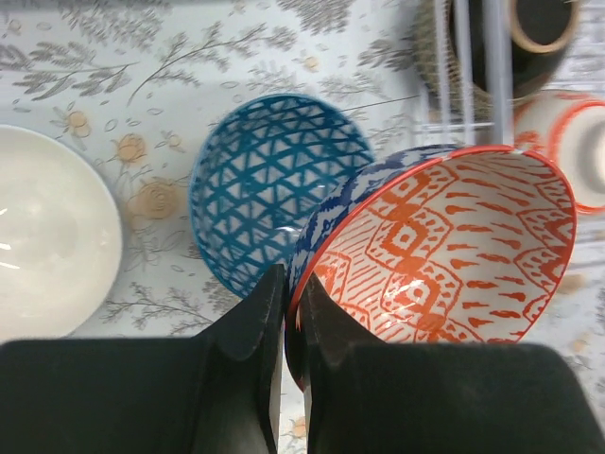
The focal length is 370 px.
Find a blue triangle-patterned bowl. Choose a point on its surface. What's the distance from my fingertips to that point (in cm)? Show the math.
Where the fingertips would meet: at (291, 275), depth ≈ 14.9 cm
Blue triangle-patterned bowl: at (282, 150), depth ≈ 24.0 cm
Ahead = object depth - fingertip depth = 24.0 - 14.9 = 9.1 cm
Right of the fingertips ≈ -0.7 cm
Down from the fingertips ≈ -6.9 cm
Straight-line distance = √(ahead² + right² + down²) = √(9.1² + (-0.7)² + (-6.9)²) = 11.4 cm
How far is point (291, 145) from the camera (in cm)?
23.8
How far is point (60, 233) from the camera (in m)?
0.243
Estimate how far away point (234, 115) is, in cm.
18.4
